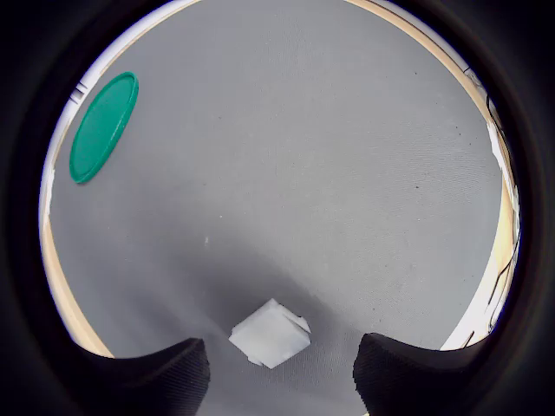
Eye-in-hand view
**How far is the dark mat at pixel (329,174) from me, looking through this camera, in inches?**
3.8 inches

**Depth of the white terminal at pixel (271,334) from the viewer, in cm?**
8.4 centimetres

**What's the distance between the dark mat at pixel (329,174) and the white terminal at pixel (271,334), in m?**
0.067 metres

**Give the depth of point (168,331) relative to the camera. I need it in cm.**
9.3 centimetres

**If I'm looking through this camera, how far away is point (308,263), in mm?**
94 millimetres

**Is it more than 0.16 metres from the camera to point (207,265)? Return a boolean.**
false

